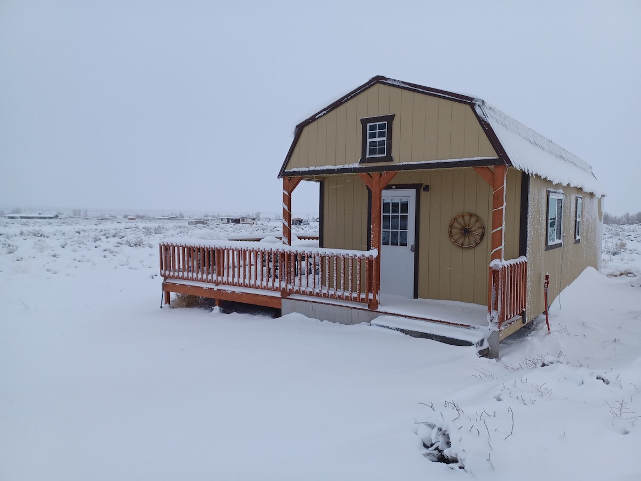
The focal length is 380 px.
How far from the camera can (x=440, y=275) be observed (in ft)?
25.3

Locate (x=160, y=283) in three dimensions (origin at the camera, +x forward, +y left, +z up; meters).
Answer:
(13.62, 5.71, -1.53)

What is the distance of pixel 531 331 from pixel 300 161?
5552 millimetres

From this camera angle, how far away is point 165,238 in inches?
372

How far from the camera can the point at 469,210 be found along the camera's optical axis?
7.40 meters

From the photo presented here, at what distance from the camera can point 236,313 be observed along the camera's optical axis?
8441 mm

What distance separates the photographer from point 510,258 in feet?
22.4

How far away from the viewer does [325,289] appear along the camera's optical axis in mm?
7343

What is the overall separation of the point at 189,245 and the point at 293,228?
26.1m

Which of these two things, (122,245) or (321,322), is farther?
(122,245)

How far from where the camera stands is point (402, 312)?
6521 millimetres

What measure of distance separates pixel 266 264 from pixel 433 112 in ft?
14.2

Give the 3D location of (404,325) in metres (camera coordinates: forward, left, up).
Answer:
(6.18, -1.35, -1.37)

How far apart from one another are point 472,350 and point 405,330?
1.06m

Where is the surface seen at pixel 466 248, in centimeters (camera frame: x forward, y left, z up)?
(742, -283, -16)

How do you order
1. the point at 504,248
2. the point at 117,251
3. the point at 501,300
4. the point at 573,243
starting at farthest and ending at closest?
the point at 117,251 > the point at 573,243 > the point at 504,248 > the point at 501,300

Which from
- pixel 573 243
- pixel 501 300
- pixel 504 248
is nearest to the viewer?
pixel 501 300

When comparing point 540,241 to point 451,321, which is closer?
point 451,321

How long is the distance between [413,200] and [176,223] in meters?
50.2

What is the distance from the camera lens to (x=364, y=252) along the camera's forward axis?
675cm

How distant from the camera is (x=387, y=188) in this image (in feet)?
27.1

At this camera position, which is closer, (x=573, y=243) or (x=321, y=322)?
(x=321, y=322)

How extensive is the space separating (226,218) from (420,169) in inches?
2075
